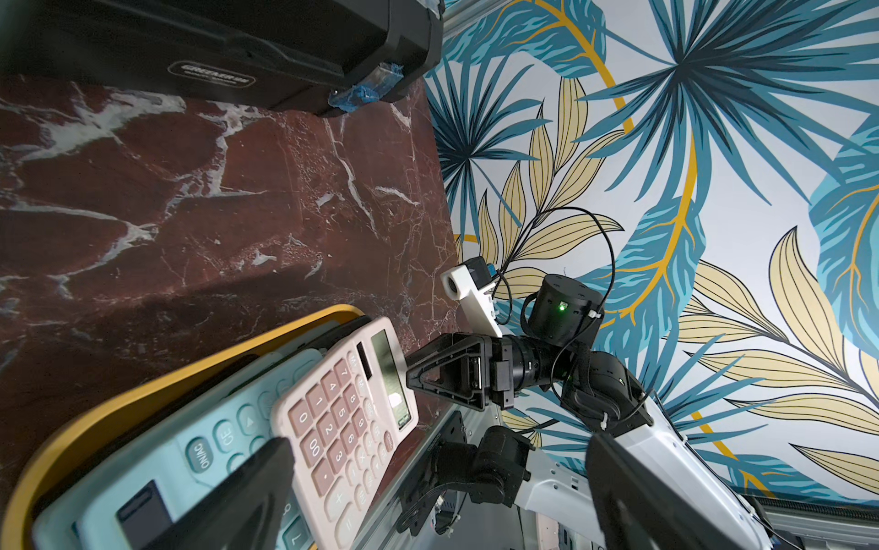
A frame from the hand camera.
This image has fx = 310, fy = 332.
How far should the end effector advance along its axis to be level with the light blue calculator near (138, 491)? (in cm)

roughly 2.5 cm

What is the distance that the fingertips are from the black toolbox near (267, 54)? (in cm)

roughly 25.9 cm

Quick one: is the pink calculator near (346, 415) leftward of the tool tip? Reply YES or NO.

YES

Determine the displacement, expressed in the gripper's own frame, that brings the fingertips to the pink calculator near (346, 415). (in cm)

left: 7.2 cm, then down: 11.1 cm, then forward: 10.4 cm

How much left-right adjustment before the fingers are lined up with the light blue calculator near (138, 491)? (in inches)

left: 5.6 in

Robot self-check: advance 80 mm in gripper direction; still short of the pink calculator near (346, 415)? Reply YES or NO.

YES

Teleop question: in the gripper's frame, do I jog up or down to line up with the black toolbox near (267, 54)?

up

